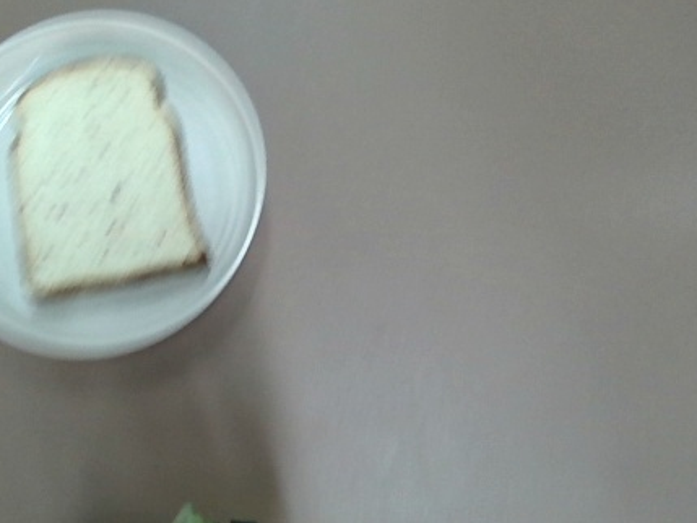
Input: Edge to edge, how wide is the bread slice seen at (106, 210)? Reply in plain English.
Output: 9.9 centimetres or so.
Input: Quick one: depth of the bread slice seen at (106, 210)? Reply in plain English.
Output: That's 36.3 centimetres.
